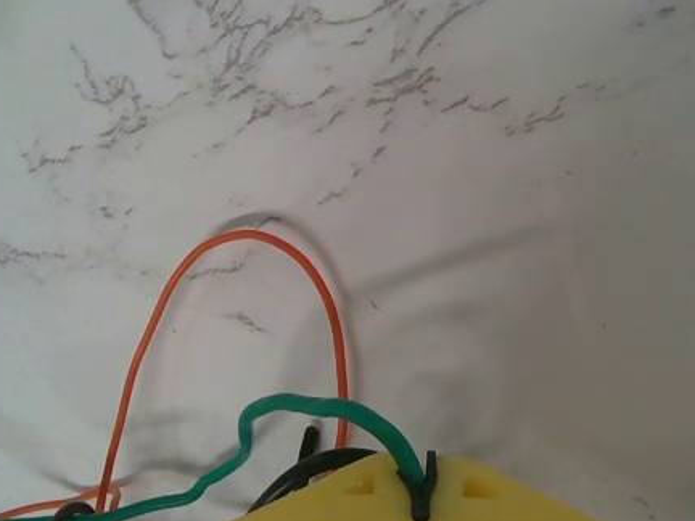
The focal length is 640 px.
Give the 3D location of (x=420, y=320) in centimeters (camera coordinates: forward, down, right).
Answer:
(11.6, 1.1, 1.3)

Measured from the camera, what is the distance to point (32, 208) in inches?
6.97

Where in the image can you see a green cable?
(296,404)

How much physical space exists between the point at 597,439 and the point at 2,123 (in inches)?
6.79

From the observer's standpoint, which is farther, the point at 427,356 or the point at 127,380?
the point at 127,380

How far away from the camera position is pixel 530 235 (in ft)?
0.34

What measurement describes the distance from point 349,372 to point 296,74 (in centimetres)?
6.0

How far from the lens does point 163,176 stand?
150 millimetres

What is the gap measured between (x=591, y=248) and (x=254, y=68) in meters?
0.08

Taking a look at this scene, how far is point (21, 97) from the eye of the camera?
0.587 feet

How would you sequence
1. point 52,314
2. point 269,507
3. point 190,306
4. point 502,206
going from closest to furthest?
point 269,507 → point 502,206 → point 190,306 → point 52,314

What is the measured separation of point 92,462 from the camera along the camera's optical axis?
0.546 feet

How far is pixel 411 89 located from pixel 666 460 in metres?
0.08

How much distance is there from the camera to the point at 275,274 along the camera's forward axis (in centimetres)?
13.3

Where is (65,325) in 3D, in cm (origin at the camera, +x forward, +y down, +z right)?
(17.1, 1.7, -7.2)

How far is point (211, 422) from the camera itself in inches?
5.68

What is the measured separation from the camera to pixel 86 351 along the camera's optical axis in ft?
0.55

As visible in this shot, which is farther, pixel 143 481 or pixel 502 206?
pixel 143 481
